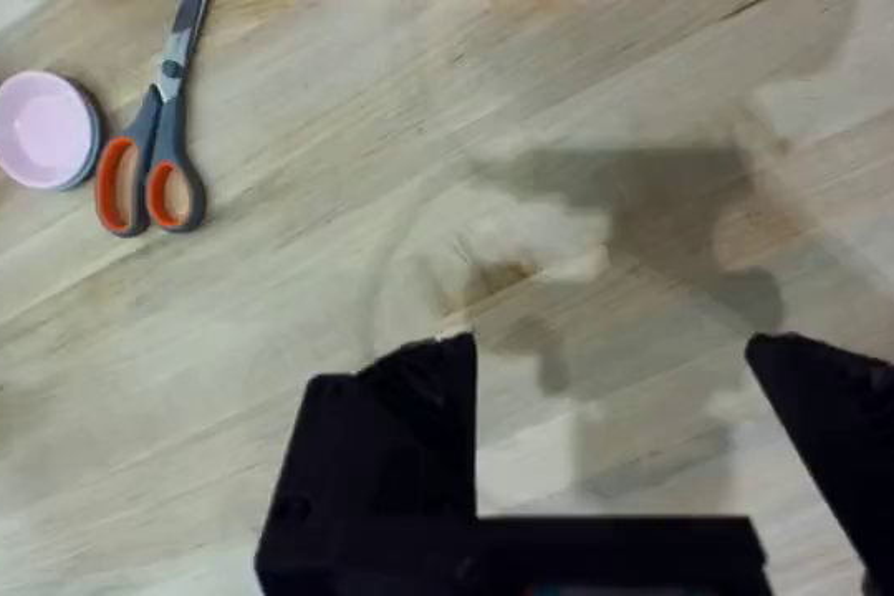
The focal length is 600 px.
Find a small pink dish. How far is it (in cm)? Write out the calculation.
Pixel: (43, 126)
Edges: (43, 73), (43, 189)
Size in pixels = 189 - 73 = 116 px
Physical size ≈ 7.8 cm
Depth = focal length · physical size / size in pixels = 600 · 7.8 / 116 = 40.3 cm
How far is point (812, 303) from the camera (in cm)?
36.9
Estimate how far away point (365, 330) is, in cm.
41.3
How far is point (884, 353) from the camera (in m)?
0.366
